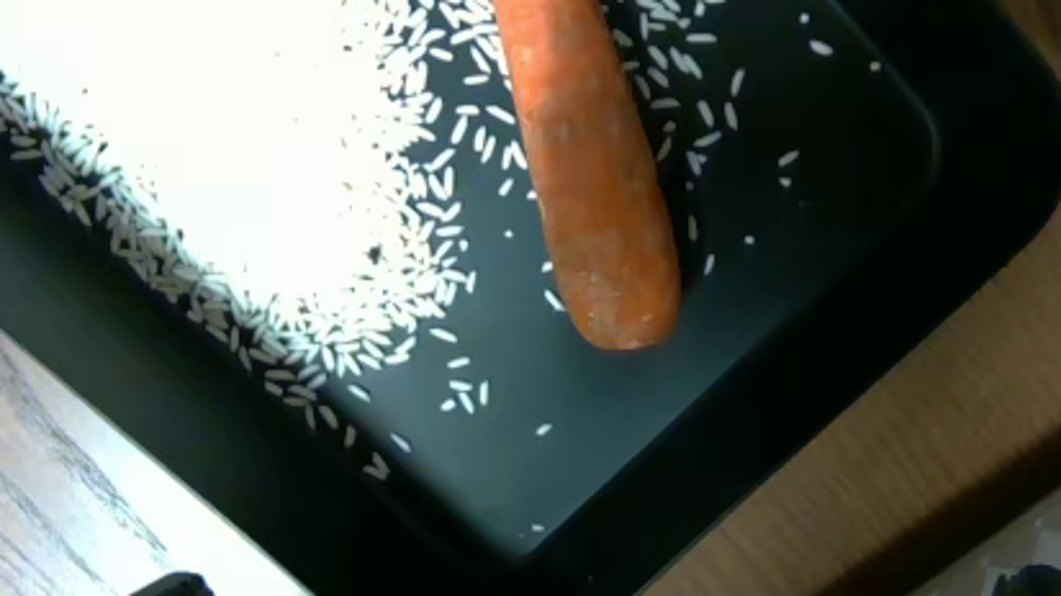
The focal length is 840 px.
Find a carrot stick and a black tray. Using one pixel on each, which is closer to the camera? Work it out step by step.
Carrot stick: pixel (592, 173), depth ≈ 18.0 cm
Black tray: pixel (473, 589), depth ≈ 21.9 cm
Compare the depths: 18.0 < 21.9
Answer: carrot stick
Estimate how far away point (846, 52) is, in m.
0.20
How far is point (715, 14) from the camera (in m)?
0.20
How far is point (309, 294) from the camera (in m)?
0.20
